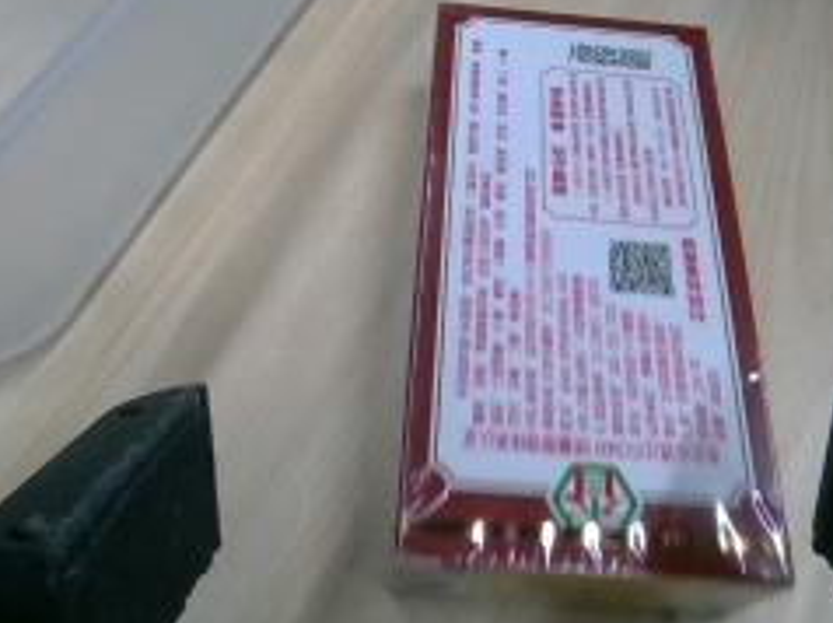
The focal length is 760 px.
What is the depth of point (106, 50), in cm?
11.7
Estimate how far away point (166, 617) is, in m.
0.082
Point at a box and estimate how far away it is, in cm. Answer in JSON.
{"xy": [586, 327], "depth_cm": 12.7}
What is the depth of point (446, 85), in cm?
15.0
